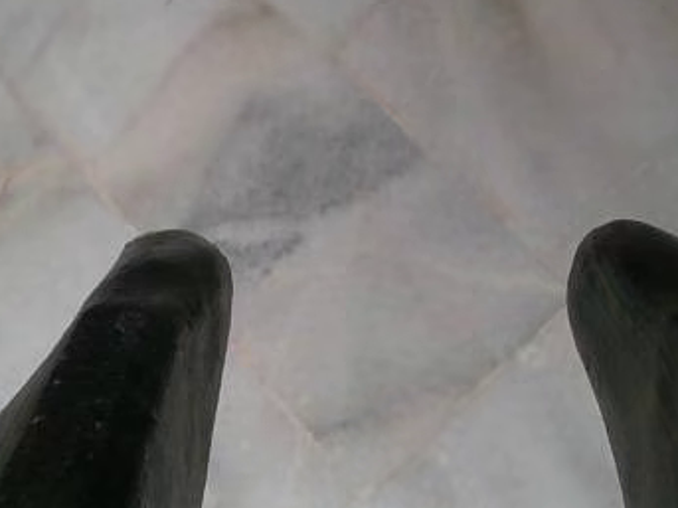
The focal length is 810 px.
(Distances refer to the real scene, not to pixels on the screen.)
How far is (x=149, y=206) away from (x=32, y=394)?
2.416 ft

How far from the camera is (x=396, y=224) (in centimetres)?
70.9

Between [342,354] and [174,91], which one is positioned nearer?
[342,354]

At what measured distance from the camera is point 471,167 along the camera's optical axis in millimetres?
698

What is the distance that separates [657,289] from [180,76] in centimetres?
76.1

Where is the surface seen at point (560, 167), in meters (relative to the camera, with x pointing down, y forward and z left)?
(-0.073, 0.677, -0.187)

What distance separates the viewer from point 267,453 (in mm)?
713

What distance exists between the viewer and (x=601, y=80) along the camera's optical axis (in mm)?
679

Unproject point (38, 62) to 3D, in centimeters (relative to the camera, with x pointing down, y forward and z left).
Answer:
(-20.2, 84.7, 31.7)

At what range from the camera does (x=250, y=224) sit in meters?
0.749

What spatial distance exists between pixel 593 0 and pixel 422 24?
0.499 ft

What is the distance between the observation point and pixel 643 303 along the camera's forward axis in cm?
8.2

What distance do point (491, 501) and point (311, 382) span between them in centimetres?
18.0

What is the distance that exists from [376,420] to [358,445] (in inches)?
1.05

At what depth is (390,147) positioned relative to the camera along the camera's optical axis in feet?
2.367

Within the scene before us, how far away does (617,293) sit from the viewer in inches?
3.51

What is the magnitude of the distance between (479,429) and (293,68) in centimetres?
37.0

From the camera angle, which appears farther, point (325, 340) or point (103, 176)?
point (103, 176)

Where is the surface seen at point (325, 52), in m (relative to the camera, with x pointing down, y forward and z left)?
(-0.189, 0.755, 0.014)

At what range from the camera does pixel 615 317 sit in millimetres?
89
